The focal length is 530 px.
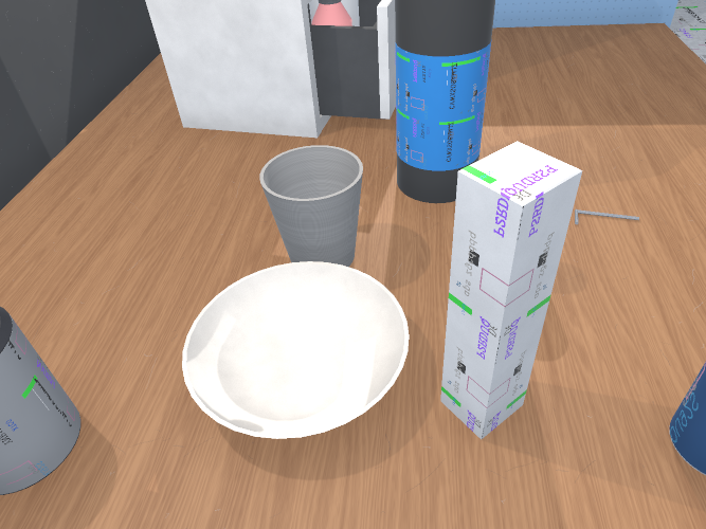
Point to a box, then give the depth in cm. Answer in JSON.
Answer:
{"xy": [502, 278], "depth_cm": 26.1}

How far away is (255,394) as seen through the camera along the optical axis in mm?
390

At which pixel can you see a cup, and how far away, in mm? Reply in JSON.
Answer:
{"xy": [315, 218], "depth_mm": 427}

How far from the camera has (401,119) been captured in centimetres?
52.1

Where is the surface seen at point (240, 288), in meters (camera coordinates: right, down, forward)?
(-0.092, 0.020, 0.437)

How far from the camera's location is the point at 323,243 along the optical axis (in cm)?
45.1

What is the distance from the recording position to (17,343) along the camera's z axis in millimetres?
316

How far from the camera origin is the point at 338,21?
67.9 centimetres

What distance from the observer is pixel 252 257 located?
0.512 metres

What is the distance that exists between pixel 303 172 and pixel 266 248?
8.6 centimetres

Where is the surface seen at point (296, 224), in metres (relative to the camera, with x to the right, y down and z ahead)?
(-0.046, -0.033, 0.435)

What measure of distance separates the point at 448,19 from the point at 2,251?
1.603ft

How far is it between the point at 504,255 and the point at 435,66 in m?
0.270

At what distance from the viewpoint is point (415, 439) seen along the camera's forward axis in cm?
35.9

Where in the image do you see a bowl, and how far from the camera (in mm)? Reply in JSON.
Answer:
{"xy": [295, 349], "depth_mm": 419}

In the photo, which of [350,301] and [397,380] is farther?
[350,301]

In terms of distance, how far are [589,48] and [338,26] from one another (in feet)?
1.540

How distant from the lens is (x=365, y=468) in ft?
1.136
